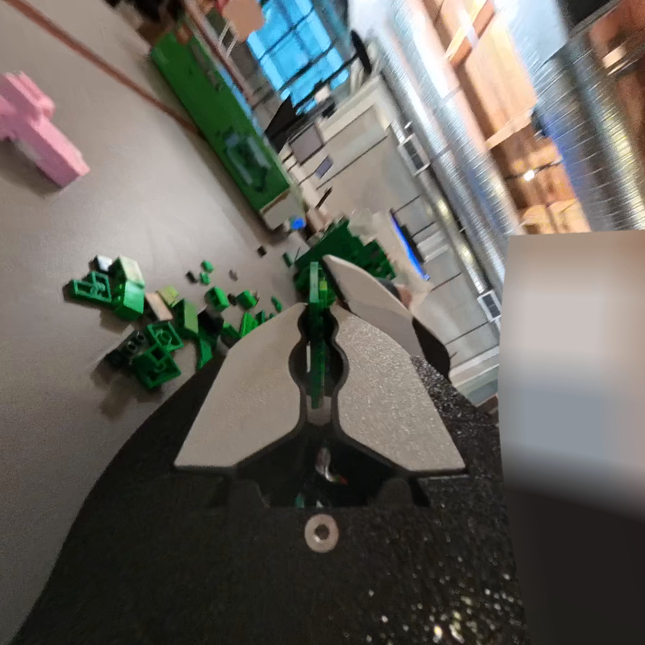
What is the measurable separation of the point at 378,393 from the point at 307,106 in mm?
6119

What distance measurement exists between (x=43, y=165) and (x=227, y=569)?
192 millimetres

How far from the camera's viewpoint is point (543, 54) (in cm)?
210.5

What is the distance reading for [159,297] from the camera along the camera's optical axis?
0.159 metres

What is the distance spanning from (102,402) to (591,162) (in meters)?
3.238

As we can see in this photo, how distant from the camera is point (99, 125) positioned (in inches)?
8.44

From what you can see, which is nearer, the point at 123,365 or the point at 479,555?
the point at 479,555

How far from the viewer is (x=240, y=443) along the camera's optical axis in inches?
2.64

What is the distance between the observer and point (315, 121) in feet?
8.507

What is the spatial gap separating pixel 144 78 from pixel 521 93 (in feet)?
16.087

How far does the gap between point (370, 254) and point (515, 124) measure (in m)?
4.594

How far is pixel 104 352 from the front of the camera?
0.397ft

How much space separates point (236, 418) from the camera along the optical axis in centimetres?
7.3

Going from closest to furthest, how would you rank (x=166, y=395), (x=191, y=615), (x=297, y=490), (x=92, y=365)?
(x=191, y=615), (x=92, y=365), (x=166, y=395), (x=297, y=490)

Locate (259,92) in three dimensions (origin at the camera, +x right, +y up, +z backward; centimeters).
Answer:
(-104.7, 376.4, -489.7)

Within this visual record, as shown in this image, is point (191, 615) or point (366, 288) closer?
point (191, 615)

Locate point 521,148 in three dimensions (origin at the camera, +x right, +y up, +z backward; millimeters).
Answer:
(2728, 2393, -4173)

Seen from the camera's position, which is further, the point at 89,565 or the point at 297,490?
the point at 297,490

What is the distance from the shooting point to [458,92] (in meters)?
4.135

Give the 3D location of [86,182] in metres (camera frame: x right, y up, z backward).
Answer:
(-0.135, 0.080, -0.169)

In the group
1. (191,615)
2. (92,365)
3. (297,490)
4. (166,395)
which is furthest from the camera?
(297,490)

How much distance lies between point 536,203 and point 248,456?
584.6 cm

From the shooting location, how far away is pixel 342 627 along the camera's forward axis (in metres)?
0.039
